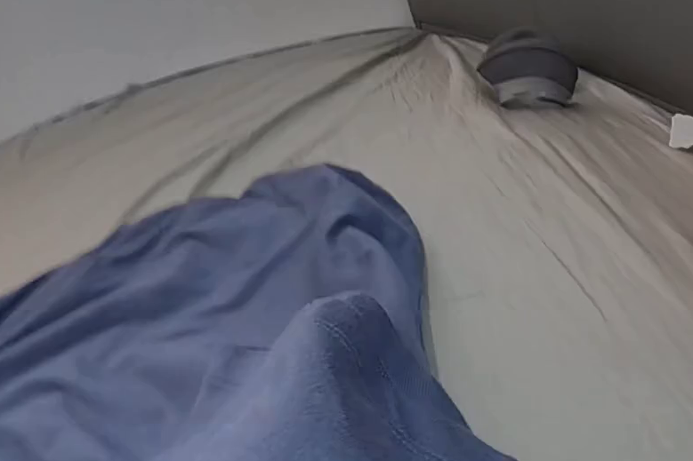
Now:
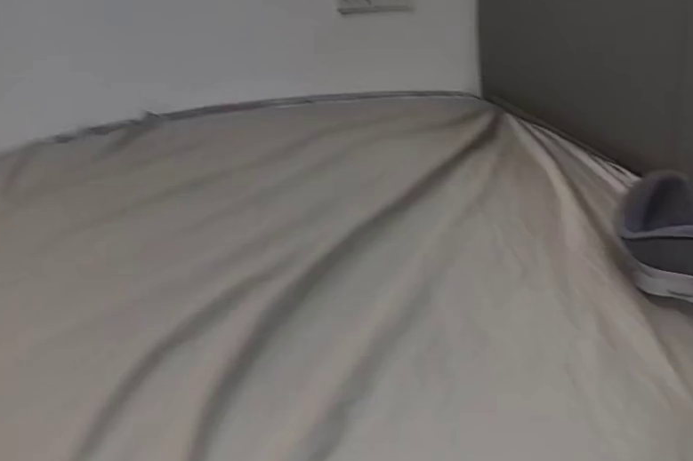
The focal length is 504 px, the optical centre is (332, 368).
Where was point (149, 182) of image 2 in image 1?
[140, 122]
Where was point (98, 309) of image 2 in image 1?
[114, 183]
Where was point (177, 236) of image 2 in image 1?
[166, 141]
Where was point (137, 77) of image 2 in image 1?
[117, 57]
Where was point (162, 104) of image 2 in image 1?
[141, 76]
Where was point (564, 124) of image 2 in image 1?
[471, 28]
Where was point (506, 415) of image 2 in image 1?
[379, 163]
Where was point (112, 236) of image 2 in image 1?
[117, 153]
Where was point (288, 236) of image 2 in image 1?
[245, 122]
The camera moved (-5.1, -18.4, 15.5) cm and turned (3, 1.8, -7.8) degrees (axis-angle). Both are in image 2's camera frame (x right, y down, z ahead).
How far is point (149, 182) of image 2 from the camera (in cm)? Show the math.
Match in image 1: (140, 122)
Lens distortion: too large to triangulate
Depth ≈ 67.3 cm
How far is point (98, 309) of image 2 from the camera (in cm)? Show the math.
Match in image 1: (114, 183)
Lens distortion: too large to triangulate
Depth ≈ 41.3 cm
